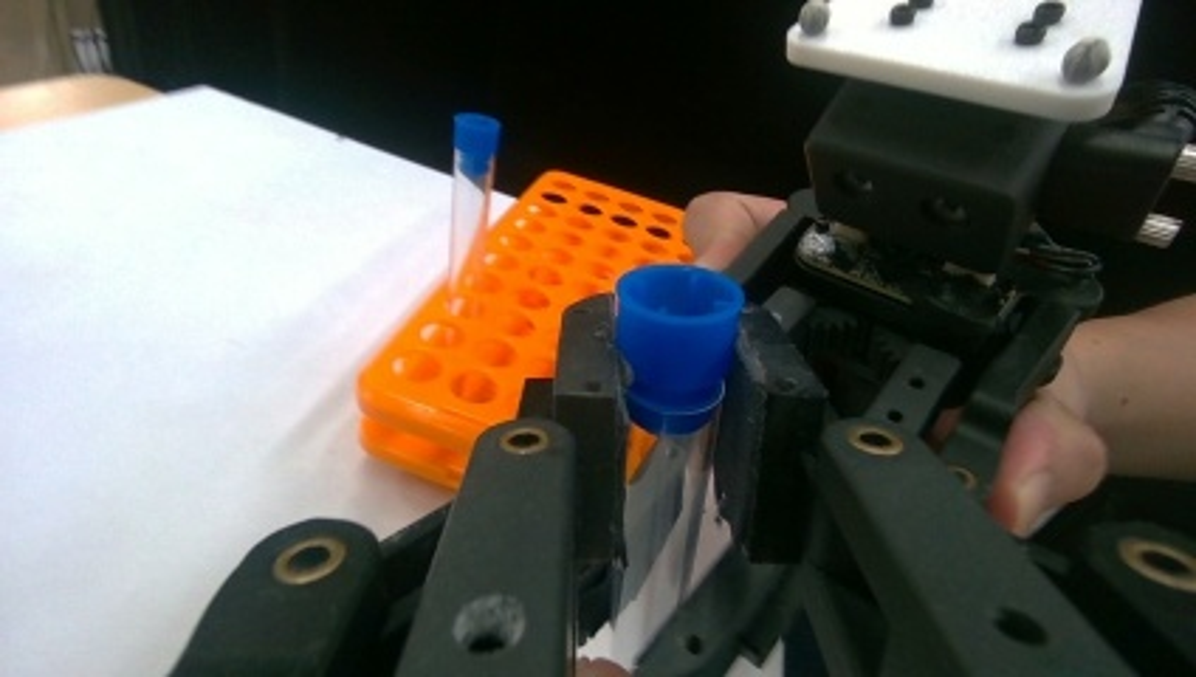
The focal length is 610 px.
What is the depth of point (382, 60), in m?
1.131
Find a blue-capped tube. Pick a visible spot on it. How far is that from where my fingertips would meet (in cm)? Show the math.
Where the fingertips would meet: pixel (653, 373), depth ≈ 11.2 cm
Blue-capped tube: pixel (475, 128), depth ≈ 21.7 cm
Forward = object depth − fingertip depth = 21.7 − 11.2 = 10.5 cm
Right of the fingertips ≈ -5.3 cm
Down from the fingertips ≈ -8.1 cm
Total distance = √(forward² + right² + down²) = √(10.5² + (-5.3)² + (-8.1)²) = 14.3 cm
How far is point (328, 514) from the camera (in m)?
0.221
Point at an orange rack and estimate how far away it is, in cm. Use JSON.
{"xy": [579, 232], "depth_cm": 34.1}
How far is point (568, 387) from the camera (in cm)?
8.0
